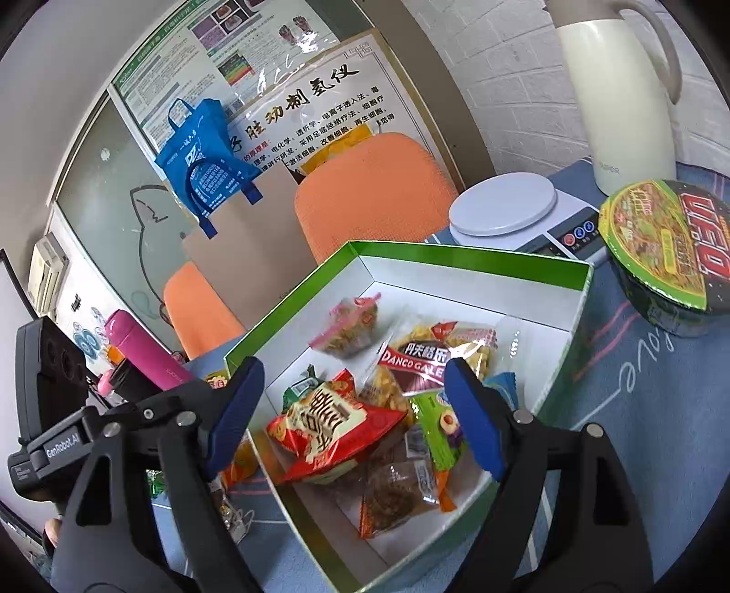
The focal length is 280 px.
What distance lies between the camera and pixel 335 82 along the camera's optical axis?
2.320 ft

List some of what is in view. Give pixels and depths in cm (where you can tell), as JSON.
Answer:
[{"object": "box", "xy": [479, 260], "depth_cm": 19.0}, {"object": "noodle bowl", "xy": [671, 247]}, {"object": "white jug", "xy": [616, 96]}, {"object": "red packet", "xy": [329, 429], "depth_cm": 14.8}, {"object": "scale", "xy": [507, 205], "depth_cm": 26.2}, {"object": "desk", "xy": [639, 411]}]

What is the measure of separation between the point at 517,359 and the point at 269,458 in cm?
18.2

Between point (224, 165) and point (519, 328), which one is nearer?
point (519, 328)

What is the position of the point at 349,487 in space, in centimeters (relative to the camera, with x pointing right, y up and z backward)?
(-0.2, -13.6, -15.6)

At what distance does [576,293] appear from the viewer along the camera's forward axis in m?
0.13

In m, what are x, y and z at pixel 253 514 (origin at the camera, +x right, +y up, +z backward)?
(-0.087, -0.198, -0.175)

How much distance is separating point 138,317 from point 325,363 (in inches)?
64.20

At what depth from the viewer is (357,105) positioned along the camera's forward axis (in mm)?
755

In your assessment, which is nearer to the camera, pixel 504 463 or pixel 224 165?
pixel 504 463

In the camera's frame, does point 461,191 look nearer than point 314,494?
No

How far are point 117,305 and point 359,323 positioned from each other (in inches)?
69.75

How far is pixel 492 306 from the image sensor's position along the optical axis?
0.692 feet

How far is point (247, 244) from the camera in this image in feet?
2.45

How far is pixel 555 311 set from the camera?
0.514 ft

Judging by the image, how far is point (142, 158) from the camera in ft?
2.73

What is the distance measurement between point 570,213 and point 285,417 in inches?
12.49

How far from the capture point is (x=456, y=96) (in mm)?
717
